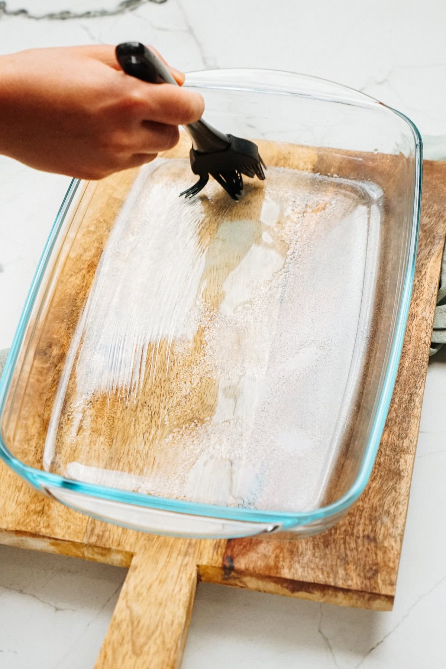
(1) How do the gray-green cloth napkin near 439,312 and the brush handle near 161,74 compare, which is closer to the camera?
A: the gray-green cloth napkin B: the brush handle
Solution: B
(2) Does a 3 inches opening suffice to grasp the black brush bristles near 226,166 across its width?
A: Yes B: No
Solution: A
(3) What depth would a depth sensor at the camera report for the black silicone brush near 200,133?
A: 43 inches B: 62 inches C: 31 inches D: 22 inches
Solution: C
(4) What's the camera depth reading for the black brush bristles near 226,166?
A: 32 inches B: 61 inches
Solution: A
